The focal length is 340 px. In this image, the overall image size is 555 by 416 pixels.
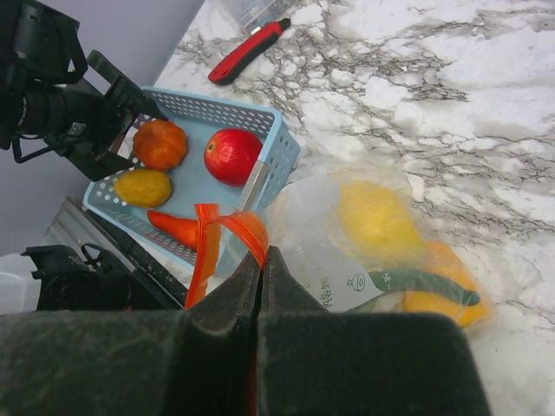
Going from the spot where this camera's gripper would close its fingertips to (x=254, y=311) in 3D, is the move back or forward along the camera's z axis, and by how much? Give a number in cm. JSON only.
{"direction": "back", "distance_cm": 6.5}

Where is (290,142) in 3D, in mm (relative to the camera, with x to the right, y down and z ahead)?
(14, -85, 430)

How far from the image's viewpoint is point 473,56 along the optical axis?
1.279 feet

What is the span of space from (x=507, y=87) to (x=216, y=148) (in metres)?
0.338

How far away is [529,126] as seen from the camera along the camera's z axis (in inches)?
13.48

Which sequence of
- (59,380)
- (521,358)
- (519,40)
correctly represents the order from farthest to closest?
(519,40) > (521,358) > (59,380)

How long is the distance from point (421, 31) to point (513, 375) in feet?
1.306

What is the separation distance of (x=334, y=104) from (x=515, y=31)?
0.706 ft

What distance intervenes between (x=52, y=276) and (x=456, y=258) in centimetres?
45.6

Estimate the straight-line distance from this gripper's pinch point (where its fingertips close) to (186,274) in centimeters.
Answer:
37.6

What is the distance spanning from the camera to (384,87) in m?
0.433

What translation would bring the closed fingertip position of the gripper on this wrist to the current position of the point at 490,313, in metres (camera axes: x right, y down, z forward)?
(0.202, 0.076, 0.164)

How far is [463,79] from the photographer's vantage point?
38.8 centimetres

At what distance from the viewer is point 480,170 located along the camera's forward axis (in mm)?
352

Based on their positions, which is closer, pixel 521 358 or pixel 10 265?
pixel 521 358

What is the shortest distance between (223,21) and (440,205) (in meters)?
0.518

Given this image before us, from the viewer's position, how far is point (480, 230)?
13.23 inches

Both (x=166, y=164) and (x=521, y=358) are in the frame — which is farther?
(x=166, y=164)

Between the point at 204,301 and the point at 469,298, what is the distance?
287mm

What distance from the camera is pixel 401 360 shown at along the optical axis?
3.3 cm

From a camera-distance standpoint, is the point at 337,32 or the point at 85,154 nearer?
the point at 85,154

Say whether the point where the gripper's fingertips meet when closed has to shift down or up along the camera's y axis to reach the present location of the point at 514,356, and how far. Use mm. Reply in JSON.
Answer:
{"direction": "down", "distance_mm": 109}

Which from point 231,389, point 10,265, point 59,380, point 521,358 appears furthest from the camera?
point 10,265

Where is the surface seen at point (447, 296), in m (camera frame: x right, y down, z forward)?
(0.147, 0.076, 0.297)

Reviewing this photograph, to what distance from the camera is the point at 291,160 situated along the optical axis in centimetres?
44.9

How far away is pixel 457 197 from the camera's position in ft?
1.166

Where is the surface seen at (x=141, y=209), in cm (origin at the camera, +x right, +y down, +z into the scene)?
(-22.9, -0.1, 56.4)
